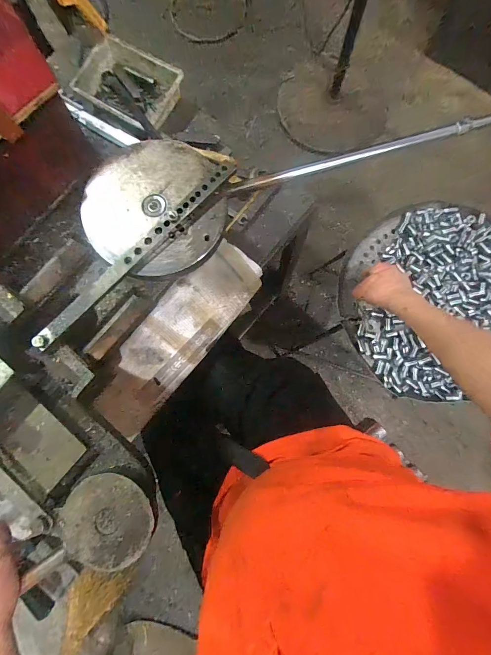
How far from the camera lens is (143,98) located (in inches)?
24.22

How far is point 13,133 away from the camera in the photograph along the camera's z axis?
0.436 m

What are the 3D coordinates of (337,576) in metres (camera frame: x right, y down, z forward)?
(0.057, 0.155, 0.202)

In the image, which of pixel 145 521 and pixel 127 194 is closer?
pixel 145 521

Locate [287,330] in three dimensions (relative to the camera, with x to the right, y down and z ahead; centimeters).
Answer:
(16.9, 1.1, 129.9)

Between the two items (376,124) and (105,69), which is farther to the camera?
(376,124)

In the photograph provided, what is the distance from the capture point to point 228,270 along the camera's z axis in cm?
53.4

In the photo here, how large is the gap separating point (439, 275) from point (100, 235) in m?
0.627

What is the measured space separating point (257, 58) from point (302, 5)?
0.228m

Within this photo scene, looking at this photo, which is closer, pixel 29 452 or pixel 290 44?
pixel 29 452

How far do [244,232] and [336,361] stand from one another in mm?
823

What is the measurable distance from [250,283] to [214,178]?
0.185m

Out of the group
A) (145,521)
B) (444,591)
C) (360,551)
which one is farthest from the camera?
(145,521)

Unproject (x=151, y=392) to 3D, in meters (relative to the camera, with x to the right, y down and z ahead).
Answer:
(-0.161, 0.112, 0.553)

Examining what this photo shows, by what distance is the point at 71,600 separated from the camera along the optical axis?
1115mm

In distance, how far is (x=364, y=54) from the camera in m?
1.476

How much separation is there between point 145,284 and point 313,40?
1249 mm

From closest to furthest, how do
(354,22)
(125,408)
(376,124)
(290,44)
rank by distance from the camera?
(125,408) < (354,22) < (290,44) < (376,124)

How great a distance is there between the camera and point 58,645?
1135 millimetres

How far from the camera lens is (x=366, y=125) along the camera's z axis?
1516 millimetres

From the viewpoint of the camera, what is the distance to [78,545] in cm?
35.9

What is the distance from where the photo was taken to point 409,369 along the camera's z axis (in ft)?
2.014

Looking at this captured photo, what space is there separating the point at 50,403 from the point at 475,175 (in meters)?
1.970
